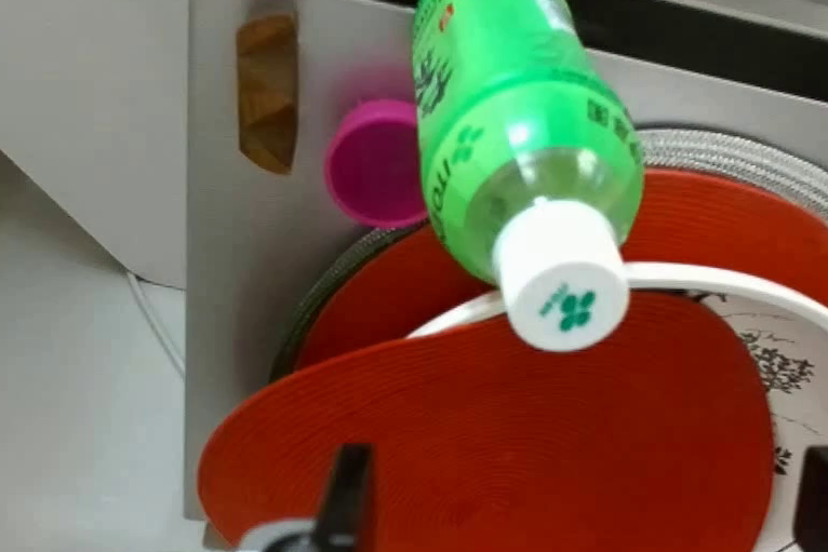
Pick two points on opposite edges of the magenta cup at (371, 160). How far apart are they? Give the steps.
True span ≈ 5.7 cm
Edge pixels: (365, 102), (378, 227)
Apparent span = √((378 - 365)² + (227 - 102)²) = 126 px
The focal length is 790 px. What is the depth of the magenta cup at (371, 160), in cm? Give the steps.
Distance from the camera = focal length × true span / apparent span = 790 × 5.7 / 126 = 35.7 cm
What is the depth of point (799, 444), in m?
0.49
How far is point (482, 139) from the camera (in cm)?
21.5
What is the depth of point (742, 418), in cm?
47.3
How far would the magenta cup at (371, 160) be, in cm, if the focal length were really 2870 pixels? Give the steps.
Distance from the camera = focal length × true span / apparent span = 2870 × 5.7 / 126 = 129.8 cm
